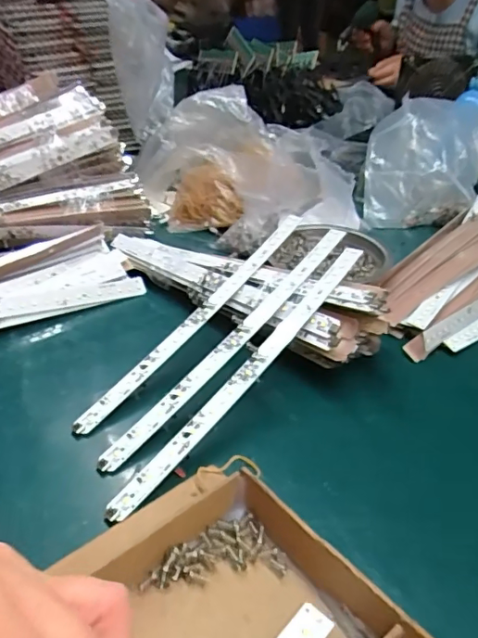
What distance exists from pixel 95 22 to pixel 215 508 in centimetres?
70.5

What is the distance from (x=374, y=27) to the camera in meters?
1.23

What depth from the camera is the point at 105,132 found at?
571 mm

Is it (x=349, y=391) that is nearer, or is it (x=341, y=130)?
(x=349, y=391)

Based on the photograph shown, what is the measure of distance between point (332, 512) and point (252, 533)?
0.180 ft

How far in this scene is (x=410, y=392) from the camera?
414 millimetres

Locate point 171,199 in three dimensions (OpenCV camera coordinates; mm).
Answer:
(-94, -167, 727)

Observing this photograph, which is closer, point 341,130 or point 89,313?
point 89,313

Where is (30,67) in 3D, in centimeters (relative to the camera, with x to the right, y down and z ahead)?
(-30.8, -37.1, 77.4)

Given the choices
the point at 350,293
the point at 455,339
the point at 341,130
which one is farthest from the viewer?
the point at 341,130

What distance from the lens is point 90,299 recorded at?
489 millimetres

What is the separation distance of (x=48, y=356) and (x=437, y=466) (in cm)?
31.4

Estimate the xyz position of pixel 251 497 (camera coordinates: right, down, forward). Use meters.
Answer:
(0.007, 0.103, 0.298)

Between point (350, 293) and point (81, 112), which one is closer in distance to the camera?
point (350, 293)

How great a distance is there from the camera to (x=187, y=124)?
69.6 centimetres

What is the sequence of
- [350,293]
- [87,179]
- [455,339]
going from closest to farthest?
[350,293] < [455,339] < [87,179]

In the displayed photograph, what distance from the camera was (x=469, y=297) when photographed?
48.8cm

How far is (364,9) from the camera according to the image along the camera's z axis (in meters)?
1.27

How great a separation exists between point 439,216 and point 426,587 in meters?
0.49

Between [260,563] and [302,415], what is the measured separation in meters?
0.12

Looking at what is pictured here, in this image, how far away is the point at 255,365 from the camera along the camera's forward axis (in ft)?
1.24

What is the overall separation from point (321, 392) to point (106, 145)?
0.37m

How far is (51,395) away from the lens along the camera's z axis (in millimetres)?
391
